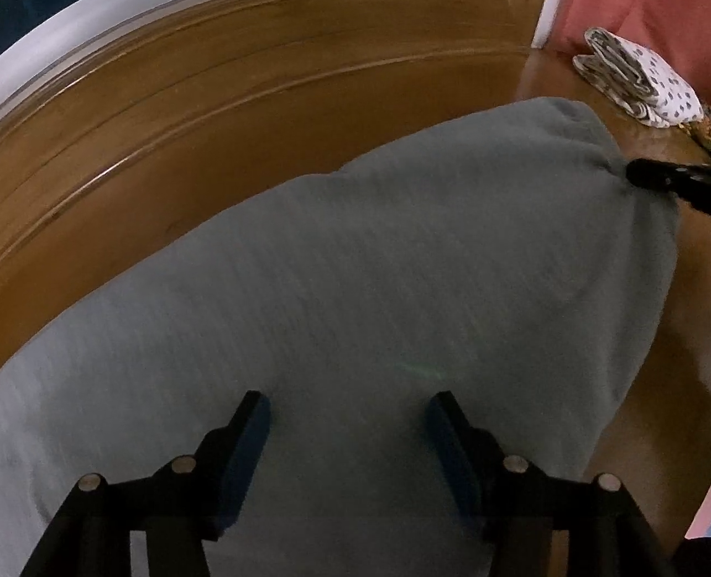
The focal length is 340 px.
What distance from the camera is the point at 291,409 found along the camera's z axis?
12.6 centimetres

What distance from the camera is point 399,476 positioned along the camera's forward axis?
0.115m

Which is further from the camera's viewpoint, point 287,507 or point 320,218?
point 320,218

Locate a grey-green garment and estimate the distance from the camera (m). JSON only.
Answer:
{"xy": [358, 282], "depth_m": 0.146}

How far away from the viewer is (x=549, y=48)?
35.4 cm

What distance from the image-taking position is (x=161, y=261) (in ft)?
0.499

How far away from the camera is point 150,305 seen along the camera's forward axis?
0.142 m

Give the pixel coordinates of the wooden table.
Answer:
[148, 149]

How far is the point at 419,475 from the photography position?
115 mm

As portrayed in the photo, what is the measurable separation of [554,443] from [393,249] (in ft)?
0.376

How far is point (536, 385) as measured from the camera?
128mm

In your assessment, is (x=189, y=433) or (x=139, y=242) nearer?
(x=189, y=433)

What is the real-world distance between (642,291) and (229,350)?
225 millimetres

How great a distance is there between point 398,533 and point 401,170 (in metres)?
0.170

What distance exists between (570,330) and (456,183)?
9.5 cm

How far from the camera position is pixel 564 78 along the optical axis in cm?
30.5

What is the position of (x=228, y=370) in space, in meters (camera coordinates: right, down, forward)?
(-0.053, 0.034, 0.131)

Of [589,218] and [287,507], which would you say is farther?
[589,218]

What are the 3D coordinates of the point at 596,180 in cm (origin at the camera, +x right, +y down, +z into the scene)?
(16.4, -7.6, 18.0)
